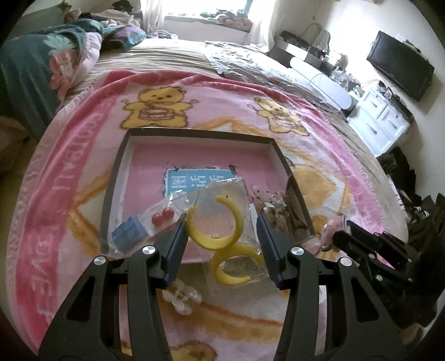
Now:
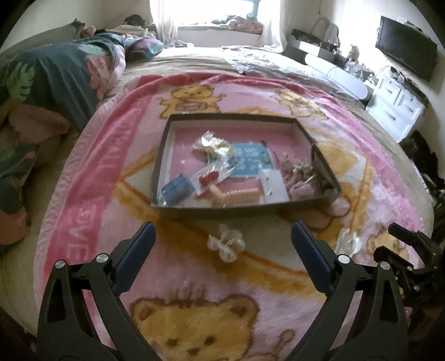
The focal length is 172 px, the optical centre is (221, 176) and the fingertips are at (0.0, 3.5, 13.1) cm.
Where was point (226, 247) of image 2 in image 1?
[181, 302]
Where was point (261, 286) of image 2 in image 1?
[219, 335]
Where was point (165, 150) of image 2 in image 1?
[119, 176]
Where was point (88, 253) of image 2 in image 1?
[50, 289]
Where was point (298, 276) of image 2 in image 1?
[257, 324]
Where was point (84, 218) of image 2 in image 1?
[42, 249]
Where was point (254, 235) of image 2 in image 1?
[212, 288]
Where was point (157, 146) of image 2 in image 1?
[111, 167]
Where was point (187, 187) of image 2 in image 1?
[137, 234]
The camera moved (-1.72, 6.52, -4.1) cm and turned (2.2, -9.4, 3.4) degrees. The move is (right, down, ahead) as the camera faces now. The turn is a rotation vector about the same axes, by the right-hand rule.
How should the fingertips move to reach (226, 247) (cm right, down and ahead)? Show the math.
Same point in image 1: (181, 302)
Lens distortion: too large to triangulate
Estimated depth ≈ 18.9 cm
Right of the camera ≈ 0.6 cm
Down from the camera ≈ 8.2 cm
Offset = (right, down, depth) - fingertips = (0.6, 8.2, 18.9) - (0.0, 3.5, 13.1) = (0.6, 4.7, 5.8) cm
If I closed now, would that point be between the fingertips? no
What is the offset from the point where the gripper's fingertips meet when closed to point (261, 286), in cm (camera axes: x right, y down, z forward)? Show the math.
Same point in image 1: (219, 335)
Lens distortion: too large to triangulate
Estimated depth ≈ 17.5 cm
Right of the camera ≈ 4.8 cm
Down from the camera ≈ 13.4 cm
Offset = (right, down, depth) - fingertips = (4.8, 13.4, 17.5) - (0.0, 3.5, 13.1) = (4.8, 9.9, 4.4) cm
If I closed now, would that point be between the fingertips? no
